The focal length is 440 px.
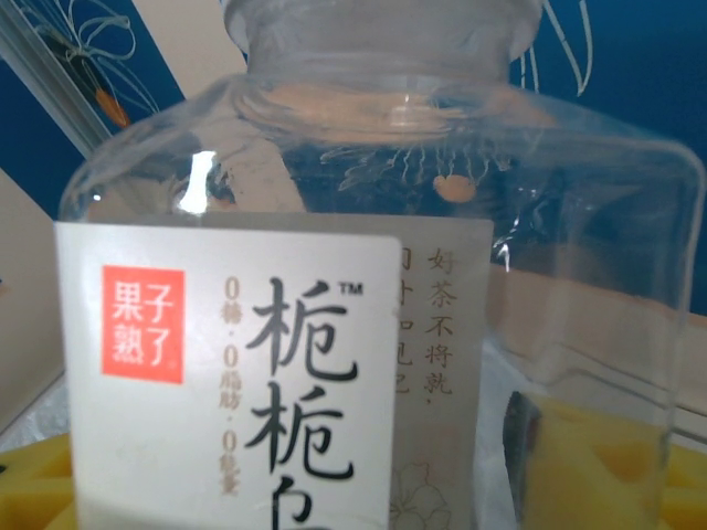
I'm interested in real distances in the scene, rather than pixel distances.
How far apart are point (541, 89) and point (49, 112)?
2.187 feet

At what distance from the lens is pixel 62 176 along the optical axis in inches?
25.91

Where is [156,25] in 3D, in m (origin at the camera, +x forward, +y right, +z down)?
(0.424, -0.193, -0.236)

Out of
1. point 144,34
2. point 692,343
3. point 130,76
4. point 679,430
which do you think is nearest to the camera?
point 692,343

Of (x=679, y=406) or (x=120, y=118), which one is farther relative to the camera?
(x=120, y=118)

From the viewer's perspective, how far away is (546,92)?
0.273 meters

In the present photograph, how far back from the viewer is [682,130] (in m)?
0.248

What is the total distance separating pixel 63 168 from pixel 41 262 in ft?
0.487

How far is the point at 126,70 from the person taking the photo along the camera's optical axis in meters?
0.511

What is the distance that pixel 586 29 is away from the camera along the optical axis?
0.775 feet

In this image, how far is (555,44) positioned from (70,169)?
0.691 metres

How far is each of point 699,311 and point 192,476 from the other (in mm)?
398

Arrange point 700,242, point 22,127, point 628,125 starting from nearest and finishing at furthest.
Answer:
point 628,125 < point 700,242 < point 22,127

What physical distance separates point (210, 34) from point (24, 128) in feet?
1.287

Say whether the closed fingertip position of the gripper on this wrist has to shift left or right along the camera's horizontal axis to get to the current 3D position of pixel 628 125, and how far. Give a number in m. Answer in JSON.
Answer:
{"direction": "right", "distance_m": 0.168}

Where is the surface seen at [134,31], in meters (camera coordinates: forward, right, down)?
(0.449, -0.227, -0.244)

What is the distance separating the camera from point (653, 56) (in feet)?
0.753

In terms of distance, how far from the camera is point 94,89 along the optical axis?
0.587 m

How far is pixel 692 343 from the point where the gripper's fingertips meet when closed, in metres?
0.383

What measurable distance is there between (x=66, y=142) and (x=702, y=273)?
0.787 m

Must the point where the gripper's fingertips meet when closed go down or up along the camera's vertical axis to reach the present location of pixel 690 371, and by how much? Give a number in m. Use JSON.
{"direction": "down", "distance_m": 0.059}

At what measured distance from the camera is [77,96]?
2.037ft

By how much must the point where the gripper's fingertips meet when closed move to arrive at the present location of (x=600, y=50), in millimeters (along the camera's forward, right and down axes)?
(147, 138, -154)

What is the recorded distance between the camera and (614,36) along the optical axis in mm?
232

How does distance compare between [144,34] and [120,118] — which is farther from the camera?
[120,118]

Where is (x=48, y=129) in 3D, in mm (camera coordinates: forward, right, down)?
(627, -443, -198)

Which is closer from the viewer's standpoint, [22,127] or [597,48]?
[597,48]
